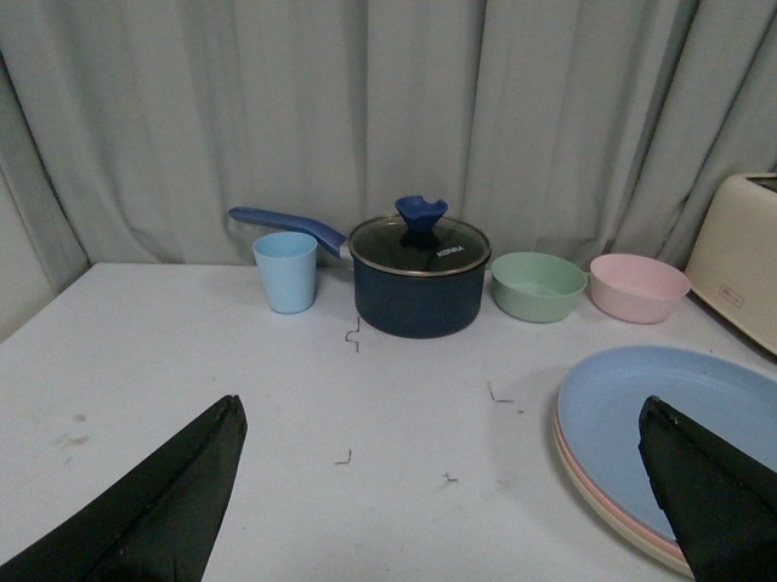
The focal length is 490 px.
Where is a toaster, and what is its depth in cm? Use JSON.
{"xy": [732, 263], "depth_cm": 59.7}
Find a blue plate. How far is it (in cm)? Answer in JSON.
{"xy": [730, 399], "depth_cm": 46.5}
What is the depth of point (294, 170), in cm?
62.5
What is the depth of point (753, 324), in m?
0.566
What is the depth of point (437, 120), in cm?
58.5
